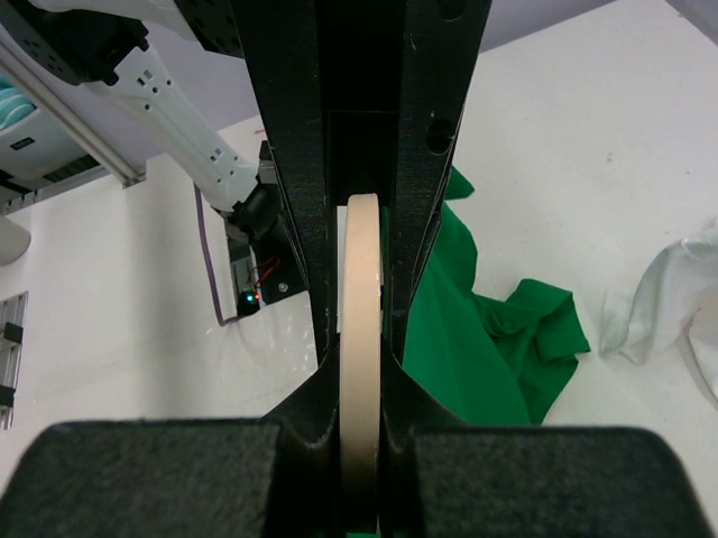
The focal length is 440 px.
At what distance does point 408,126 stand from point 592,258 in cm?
52.6

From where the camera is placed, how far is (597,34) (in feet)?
2.429

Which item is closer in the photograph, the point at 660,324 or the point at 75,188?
the point at 660,324

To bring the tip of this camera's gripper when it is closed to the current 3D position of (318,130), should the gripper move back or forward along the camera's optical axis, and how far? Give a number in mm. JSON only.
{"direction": "back", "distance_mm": 25}

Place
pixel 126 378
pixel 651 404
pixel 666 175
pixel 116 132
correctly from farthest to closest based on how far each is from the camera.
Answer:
pixel 116 132, pixel 126 378, pixel 666 175, pixel 651 404

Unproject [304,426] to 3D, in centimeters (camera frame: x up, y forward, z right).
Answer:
(-2.5, 7.4, -1.1)

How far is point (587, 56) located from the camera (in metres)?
0.724

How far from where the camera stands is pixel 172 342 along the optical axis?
65.4cm

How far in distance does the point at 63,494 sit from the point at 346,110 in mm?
127

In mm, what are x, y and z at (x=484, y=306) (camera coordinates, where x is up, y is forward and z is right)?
(-36, 524, 138)

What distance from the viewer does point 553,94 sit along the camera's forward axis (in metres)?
0.704

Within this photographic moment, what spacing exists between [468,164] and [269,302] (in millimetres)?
367

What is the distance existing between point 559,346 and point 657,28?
0.585 meters

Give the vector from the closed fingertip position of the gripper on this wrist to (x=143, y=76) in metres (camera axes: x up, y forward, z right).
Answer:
(0.208, 0.268, -0.213)

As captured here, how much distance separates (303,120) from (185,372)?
1.927ft

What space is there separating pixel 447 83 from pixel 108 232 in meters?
0.828

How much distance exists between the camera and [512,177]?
25.69 inches

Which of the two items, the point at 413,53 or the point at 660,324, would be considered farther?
the point at 660,324

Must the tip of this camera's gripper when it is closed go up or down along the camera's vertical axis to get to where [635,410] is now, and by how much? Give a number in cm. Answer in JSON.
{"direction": "down", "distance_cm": 13.1}

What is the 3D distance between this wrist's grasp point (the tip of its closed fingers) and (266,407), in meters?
0.472

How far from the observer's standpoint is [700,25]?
2.300 ft

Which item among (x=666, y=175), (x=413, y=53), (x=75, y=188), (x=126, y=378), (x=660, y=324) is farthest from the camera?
(x=75, y=188)

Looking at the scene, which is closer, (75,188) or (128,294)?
(128,294)

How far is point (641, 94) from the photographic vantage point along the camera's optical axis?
666mm

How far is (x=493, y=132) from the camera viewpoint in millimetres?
697

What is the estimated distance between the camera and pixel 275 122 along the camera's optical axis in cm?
12.3

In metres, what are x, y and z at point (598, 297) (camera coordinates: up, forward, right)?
(-0.027, 0.546, 0.287)
